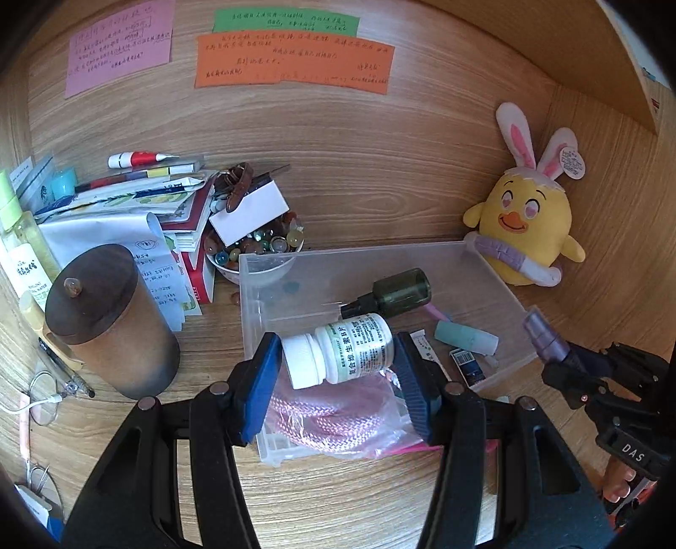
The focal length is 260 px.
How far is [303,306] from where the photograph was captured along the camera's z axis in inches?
10.88

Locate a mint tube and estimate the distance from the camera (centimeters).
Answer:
(467, 337), 24.2 centimeters

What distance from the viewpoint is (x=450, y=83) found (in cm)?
24.3

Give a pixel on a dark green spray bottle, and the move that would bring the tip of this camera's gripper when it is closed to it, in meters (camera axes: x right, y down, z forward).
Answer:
(391, 293), offset (0.053, -0.015, 0.125)

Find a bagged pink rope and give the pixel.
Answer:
(334,418)

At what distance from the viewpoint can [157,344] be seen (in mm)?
165

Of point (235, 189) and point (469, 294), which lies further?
point (469, 294)

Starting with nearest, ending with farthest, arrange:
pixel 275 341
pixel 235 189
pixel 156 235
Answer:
pixel 275 341 → pixel 156 235 → pixel 235 189

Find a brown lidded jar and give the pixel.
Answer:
(112, 316)

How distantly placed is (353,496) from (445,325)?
19.2 cm

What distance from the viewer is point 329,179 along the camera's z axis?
307mm

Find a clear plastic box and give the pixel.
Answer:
(499, 274)

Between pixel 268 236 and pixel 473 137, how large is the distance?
31.8cm

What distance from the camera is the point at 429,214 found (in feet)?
1.278

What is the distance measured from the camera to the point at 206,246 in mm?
238

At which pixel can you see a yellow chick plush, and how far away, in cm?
[528,219], 28.0 cm

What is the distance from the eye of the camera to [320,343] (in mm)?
112

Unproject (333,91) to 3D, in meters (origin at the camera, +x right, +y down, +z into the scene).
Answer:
(-0.005, -0.198, 0.232)

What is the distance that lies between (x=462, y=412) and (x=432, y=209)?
0.367m

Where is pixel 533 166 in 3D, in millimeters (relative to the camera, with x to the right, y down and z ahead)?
(301, -165, 291)

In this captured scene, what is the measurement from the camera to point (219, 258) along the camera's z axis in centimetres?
23.7

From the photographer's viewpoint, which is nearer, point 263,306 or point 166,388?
point 166,388

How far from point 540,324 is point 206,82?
0.360 metres
